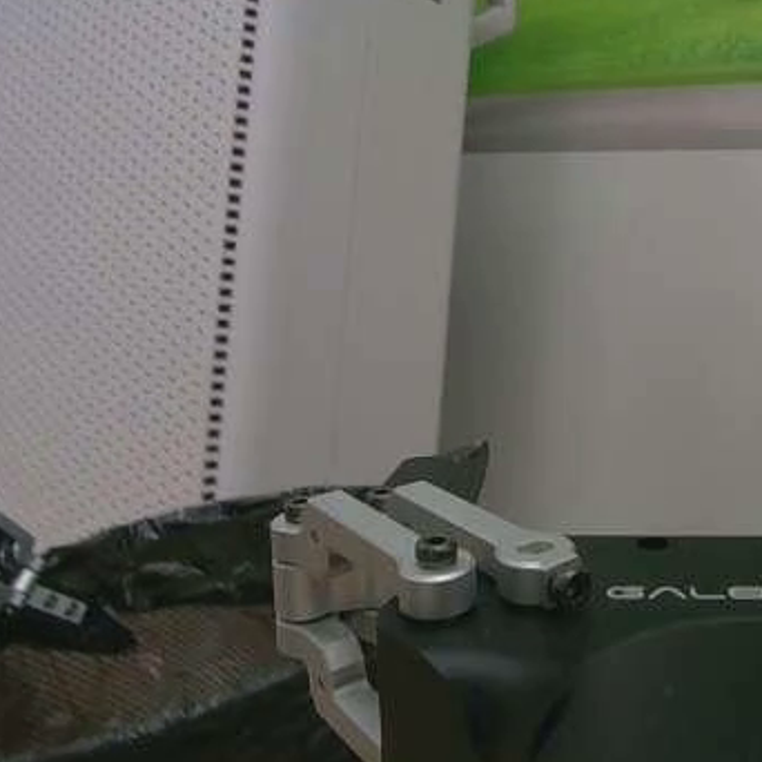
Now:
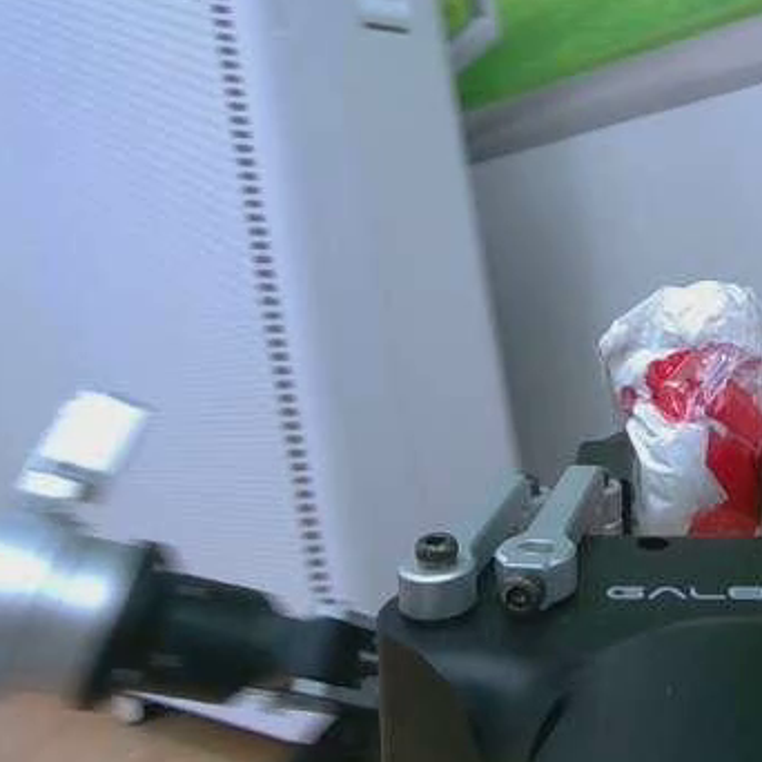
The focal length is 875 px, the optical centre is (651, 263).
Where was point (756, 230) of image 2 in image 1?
[734, 293]
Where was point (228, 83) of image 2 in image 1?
[245, 0]
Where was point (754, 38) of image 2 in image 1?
out of view
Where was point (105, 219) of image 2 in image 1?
[49, 109]
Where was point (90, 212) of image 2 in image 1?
[32, 97]
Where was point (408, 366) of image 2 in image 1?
[355, 350]
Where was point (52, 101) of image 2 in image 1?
out of view
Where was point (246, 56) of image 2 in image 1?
out of view
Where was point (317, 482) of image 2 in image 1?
[230, 455]
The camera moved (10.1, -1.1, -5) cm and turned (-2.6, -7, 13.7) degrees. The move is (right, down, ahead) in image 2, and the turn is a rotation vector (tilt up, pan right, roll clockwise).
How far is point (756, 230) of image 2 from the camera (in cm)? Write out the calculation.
Same point in image 1: (734, 293)
Lens distortion: small
With the camera's turn undone = (734, 293) rotated by (2.6, 7, -13.7) degrees = (843, 220)
Shift in x = 843 − 756 = 87 px
Pixels from centre = 843 − 651 = 192 px
Depth = (focal length × move right − pixels from centre × move ahead) / shift = (875 × 10.1 − 192 × (-5)) / 87 = (8837.5 − (-960)) / 87 = 9797.5 / 87 = 112.6 cm
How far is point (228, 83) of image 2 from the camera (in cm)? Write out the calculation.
Same point in image 1: (245, 0)
Lens distortion: small
With the camera's turn undone = (245, 0) rotated by (2.6, 7, -13.7) degrees = (311, 59)
Shift in x = 311 − 228 = 83 px
Pixels from centre = 311 − 651 = -340 px
Depth = (focal length × move right − pixels from centre × move ahead) / shift = (875 × 10.1 − (-340) × (-5)) / 83 = (8837.5 − 1700) / 83 = 7137.5 / 83 = 86.0 cm
